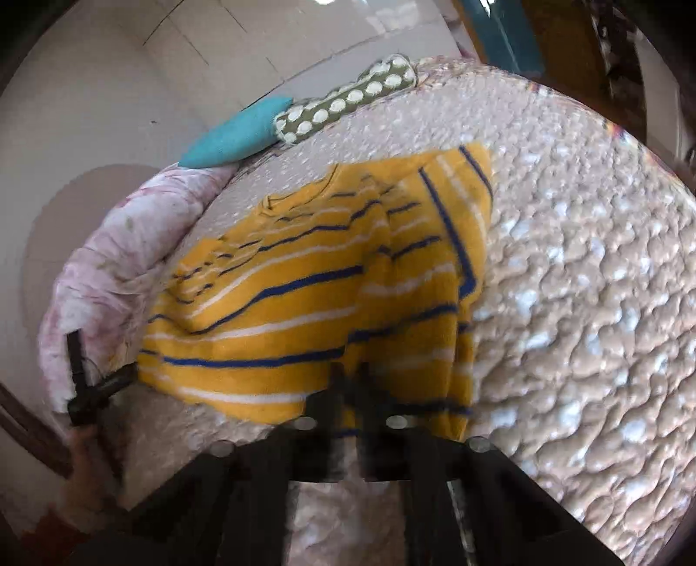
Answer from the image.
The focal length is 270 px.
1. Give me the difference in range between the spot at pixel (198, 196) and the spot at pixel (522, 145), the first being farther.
52.5 centimeters
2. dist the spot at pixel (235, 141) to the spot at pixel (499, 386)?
86.2 centimeters
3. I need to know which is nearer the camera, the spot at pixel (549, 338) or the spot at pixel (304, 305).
the spot at pixel (549, 338)
